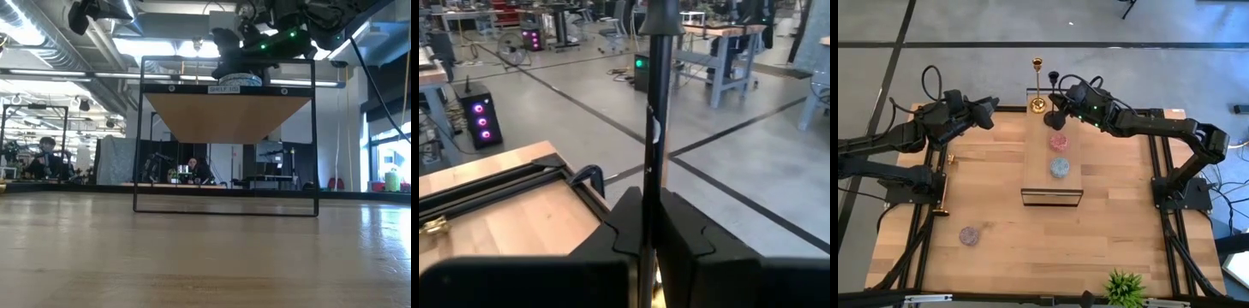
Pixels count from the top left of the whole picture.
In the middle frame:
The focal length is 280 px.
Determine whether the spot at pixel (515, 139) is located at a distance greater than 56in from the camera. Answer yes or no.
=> yes
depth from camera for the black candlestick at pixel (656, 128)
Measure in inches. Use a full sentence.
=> The black candlestick at pixel (656, 128) is at a depth of 3.2in.
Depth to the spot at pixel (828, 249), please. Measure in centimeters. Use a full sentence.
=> Looking through the camera, the spot at pixel (828, 249) is about 143.4cm away.
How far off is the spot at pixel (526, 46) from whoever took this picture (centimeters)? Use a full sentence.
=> In camera coordinates, the spot at pixel (526, 46) has a depth of 583.8cm.
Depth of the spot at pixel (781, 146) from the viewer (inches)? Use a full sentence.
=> Along the camera's viewing axis, the spot at pixel (781, 146) is 93.9in out.
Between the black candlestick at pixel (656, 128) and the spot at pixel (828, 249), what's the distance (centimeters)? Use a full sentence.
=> The estimated distance from the spot at pixel (828, 249) to the black candlestick at pixel (656, 128) is 178.2cm.
